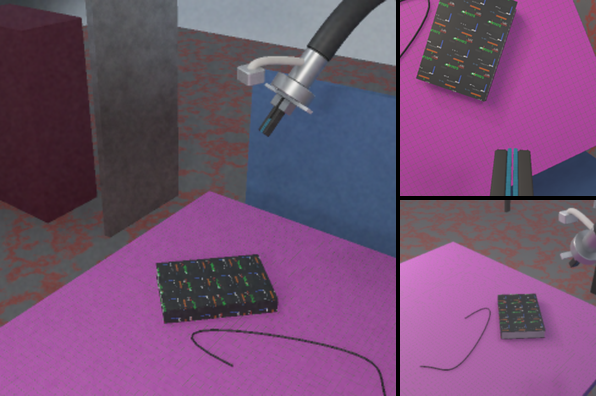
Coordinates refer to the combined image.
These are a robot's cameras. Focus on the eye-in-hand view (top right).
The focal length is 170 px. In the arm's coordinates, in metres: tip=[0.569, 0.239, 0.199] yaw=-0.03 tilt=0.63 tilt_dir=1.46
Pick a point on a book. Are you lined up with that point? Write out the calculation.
Book: pixel (466, 39)
Where the gripper would land if lowered straight down: (506, 111)
Offset right in the picture ≈ -0.078 m
Offset up in the picture ≈ 0.139 m
Picture right, in the arm's axes = (cos(yaw), sin(yaw)) = (cos(-0.03), sin(-0.03)) = (1.000, -0.030)
Picture up, in the arm's axes = (-sin(yaw), cos(yaw)) = (0.030, 1.000)
Move = offset right · picture right + offset up · picture up = -0.078 · (1.000, -0.030) + 0.139 · (0.030, 1.000) = (-0.074, 0.141) m
New position = tip + move = (0.569, 0.239) + (-0.074, 0.141) = (0.495, 0.380) m
Distance to move = √((-0.074)² + 0.141²) = 0.159 m
Lined up (within 0.02 m)? 0.159 ≥ 0.02, so no
